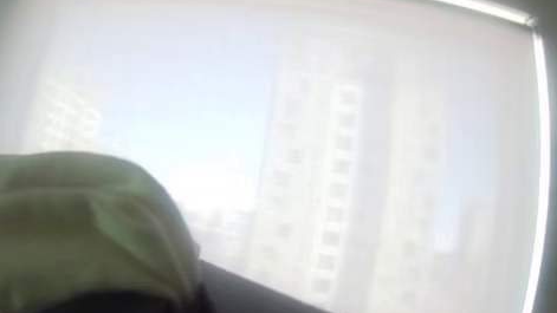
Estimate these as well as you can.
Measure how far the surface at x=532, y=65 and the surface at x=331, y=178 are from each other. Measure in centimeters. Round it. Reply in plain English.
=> As the crow flies, the surface at x=532, y=65 to the surface at x=331, y=178 is 58 centimeters.
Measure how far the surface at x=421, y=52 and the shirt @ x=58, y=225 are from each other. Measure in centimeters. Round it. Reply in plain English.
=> As the crow flies, the surface at x=421, y=52 to the shirt @ x=58, y=225 is 86 centimeters.
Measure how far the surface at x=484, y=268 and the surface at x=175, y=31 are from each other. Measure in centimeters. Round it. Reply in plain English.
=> As the crow flies, the surface at x=484, y=268 to the surface at x=175, y=31 is 82 centimeters.
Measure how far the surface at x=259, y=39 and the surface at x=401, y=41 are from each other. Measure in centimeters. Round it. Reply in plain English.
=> As the crow flies, the surface at x=259, y=39 to the surface at x=401, y=41 is 31 centimeters.
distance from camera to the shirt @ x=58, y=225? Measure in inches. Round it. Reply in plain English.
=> The camera sees the shirt @ x=58, y=225 at a depth of 3 inches.
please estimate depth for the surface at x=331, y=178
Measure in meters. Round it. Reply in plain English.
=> The surface at x=331, y=178 sits 0.77 meters from the camera.
